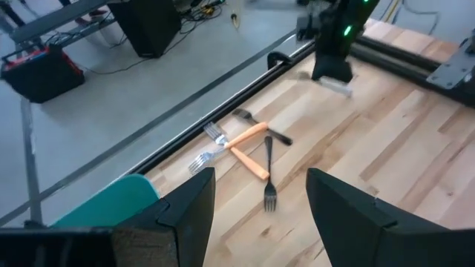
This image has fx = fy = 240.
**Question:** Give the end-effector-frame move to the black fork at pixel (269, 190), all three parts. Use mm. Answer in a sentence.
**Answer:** The move that takes the tool tip to the black fork at pixel (269, 190), in its own frame, is 47 millimeters to the right, 201 millimeters down and 304 millimeters forward.

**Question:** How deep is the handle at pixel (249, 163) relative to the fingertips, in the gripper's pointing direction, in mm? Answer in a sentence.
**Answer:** Along the gripper's pointing direction, the handle at pixel (249, 163) lies ahead of the fingertips by 355 millimeters.

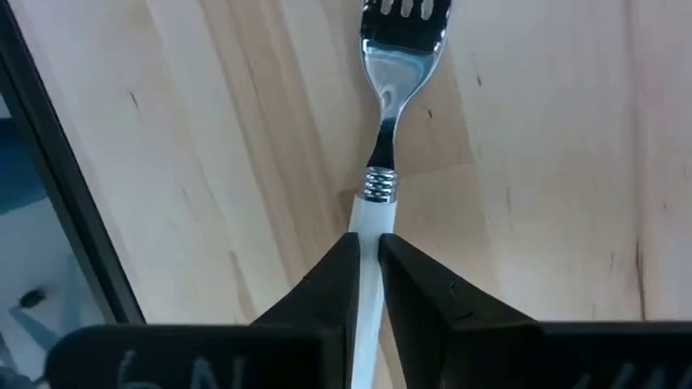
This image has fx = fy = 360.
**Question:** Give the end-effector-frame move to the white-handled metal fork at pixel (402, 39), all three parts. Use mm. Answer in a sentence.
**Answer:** The move that takes the tool tip to the white-handled metal fork at pixel (402, 39), in its own frame, is 4 millimeters to the right, 61 millimeters up and 2 millimeters forward.

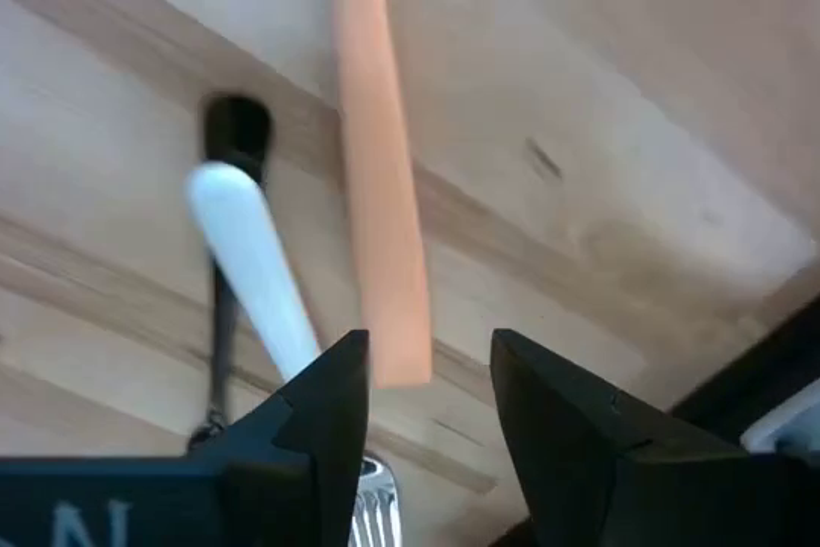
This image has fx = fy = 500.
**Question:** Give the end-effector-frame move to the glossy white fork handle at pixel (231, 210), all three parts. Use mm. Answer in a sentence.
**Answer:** The move that takes the tool tip to the glossy white fork handle at pixel (231, 210), in its own frame, is 53 millimeters to the left, 26 millimeters up and 29 millimeters forward.

